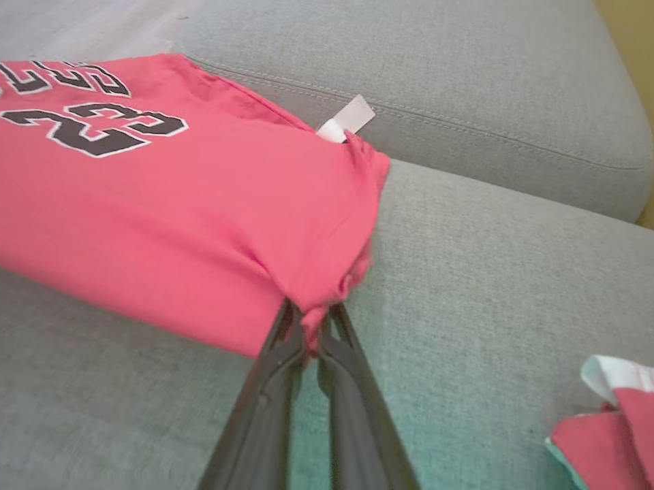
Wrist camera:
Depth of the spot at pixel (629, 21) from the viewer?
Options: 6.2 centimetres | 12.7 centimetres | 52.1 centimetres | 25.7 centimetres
52.1 centimetres
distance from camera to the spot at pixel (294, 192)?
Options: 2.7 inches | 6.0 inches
6.0 inches
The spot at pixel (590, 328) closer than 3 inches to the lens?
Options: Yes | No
No
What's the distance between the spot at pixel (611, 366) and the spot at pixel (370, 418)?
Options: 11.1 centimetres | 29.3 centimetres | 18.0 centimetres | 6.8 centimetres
11.1 centimetres
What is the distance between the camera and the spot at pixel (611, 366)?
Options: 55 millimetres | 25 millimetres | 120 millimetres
120 millimetres
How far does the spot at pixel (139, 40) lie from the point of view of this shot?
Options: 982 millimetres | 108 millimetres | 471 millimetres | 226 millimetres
982 millimetres
